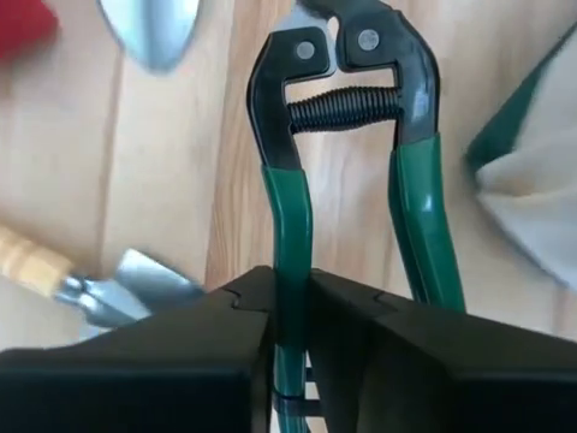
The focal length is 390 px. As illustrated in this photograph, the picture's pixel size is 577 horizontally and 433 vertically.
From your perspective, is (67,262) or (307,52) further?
(67,262)

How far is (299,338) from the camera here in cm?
9.5

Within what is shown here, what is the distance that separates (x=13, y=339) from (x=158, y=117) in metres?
0.110

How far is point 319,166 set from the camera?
17.0 centimetres

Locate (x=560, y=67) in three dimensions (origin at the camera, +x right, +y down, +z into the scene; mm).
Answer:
(121, -66, 186)

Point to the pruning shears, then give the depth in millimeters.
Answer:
(290, 223), 98 millimeters

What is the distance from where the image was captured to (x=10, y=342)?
151 mm

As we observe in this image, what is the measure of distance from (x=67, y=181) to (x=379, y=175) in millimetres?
132

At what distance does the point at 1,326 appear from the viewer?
0.150 metres

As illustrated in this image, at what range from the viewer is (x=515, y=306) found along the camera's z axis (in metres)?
0.181

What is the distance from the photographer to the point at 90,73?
0.157 meters

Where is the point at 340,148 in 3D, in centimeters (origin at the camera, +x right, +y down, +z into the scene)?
(2.2, -2.9, 17.2)

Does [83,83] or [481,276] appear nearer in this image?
[83,83]

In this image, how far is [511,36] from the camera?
7.21 inches

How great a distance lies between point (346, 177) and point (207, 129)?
2.49 inches

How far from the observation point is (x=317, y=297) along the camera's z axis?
8.7 centimetres

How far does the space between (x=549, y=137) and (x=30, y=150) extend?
225 mm

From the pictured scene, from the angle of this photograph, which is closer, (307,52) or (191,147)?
(307,52)
